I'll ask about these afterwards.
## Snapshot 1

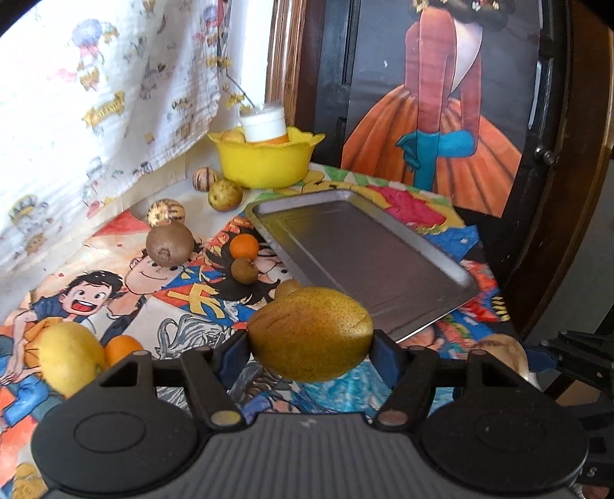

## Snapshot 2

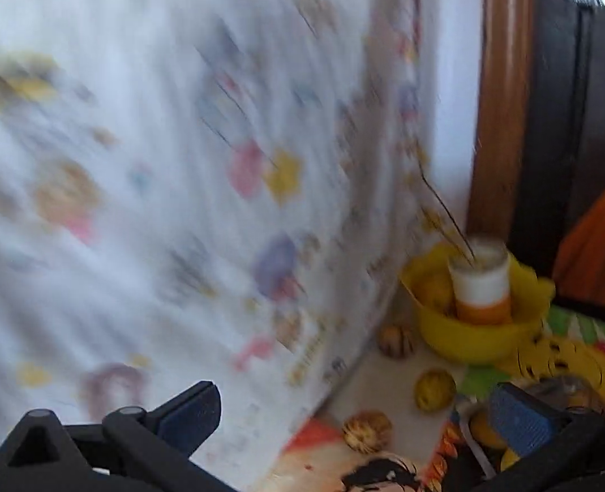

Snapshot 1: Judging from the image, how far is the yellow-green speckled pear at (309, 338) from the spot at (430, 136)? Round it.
0.84 m
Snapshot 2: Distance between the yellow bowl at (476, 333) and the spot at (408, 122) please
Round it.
0.27 m
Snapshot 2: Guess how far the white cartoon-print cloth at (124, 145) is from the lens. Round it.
0.17 m
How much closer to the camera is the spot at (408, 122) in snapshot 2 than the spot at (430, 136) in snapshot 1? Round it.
0.29 m
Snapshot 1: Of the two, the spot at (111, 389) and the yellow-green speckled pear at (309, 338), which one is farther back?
The yellow-green speckled pear at (309, 338)
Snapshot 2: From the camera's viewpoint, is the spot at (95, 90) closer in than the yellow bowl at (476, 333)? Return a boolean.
True
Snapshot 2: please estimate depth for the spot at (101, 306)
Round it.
0.17 m
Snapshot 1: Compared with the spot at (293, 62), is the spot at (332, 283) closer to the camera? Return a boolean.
True
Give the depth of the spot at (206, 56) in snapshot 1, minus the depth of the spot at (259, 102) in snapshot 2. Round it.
0.15 m
